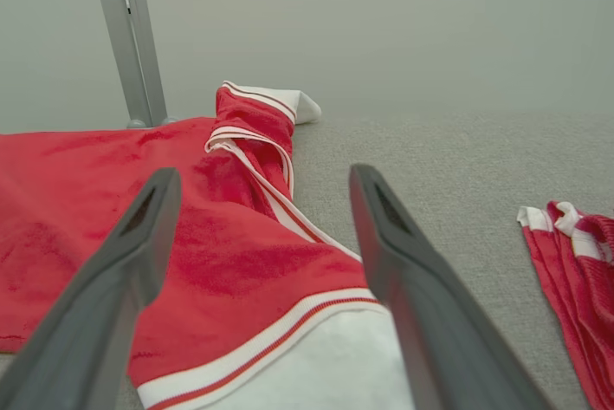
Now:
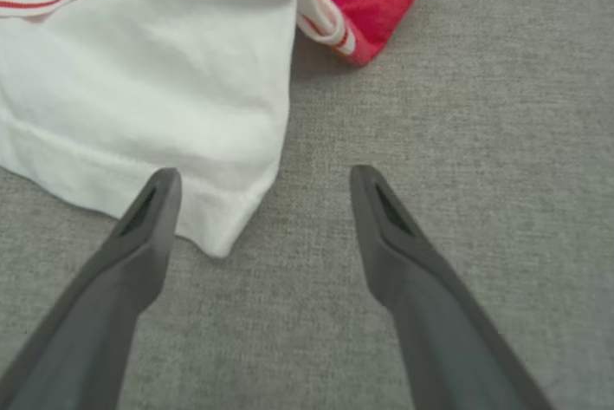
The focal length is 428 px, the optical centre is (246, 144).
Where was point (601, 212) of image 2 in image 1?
out of view
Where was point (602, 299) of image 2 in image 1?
out of view
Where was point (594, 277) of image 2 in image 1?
out of view
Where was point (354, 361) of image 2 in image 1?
out of view
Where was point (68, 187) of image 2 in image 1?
out of view
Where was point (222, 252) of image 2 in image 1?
out of view
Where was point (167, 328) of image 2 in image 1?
out of view
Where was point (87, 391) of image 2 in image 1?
on the gripper
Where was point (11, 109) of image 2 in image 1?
out of view
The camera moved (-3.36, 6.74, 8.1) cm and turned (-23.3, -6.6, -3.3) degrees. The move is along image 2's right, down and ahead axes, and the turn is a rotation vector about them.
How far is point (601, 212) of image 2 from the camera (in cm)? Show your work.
Same point in image 1: out of view, so can't triangulate
Estimated depth ≈ 11.3 cm
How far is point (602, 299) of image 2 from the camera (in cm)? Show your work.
Same point in image 1: out of view, so can't triangulate
Estimated depth ≈ 10.3 cm
